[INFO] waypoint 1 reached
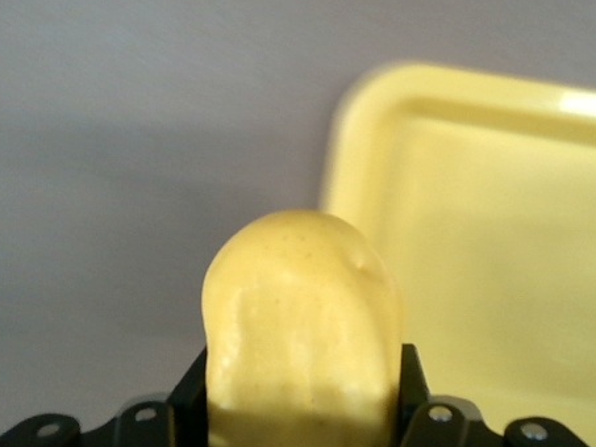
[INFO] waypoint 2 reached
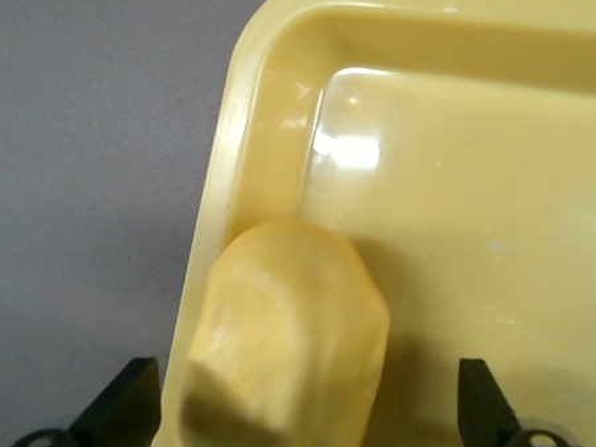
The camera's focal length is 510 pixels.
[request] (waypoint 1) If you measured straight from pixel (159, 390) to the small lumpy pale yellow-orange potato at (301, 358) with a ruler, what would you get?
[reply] ~228 millimeters
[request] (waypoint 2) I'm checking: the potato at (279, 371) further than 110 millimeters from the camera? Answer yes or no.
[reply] yes
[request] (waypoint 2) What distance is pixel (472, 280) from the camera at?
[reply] ~179 millimeters
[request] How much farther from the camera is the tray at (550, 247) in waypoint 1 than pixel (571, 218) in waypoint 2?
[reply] 84 millimeters
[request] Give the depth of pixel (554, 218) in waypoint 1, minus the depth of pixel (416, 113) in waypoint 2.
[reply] 63 millimeters
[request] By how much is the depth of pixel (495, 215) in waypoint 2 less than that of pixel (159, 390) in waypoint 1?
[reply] 145 millimeters
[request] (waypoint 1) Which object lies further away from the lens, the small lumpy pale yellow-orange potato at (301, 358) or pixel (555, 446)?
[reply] the small lumpy pale yellow-orange potato at (301, 358)
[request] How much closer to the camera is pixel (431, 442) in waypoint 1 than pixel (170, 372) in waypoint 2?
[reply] 95 millimeters
